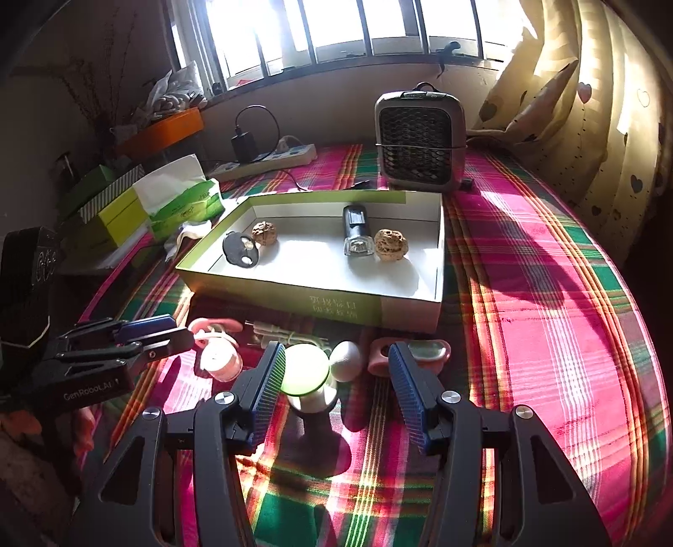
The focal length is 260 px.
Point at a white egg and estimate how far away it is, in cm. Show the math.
Pixel: (346, 360)
Opposite edges: (329, 361), (363, 361)
Span in the image = 363 - 329 = 34 px
Actual span: about 2.0 cm
Depth = focal length * actual span / span in the image = 260 * 2.0 / 34 = 15.3 cm
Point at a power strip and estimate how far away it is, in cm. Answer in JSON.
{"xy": [268, 160], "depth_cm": 48.3}
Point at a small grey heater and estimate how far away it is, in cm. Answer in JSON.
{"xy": [421, 139], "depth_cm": 26.4}
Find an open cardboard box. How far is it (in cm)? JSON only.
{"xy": [294, 297], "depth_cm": 18.6}
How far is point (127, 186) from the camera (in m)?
0.44
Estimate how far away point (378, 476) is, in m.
0.11
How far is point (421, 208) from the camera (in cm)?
25.2
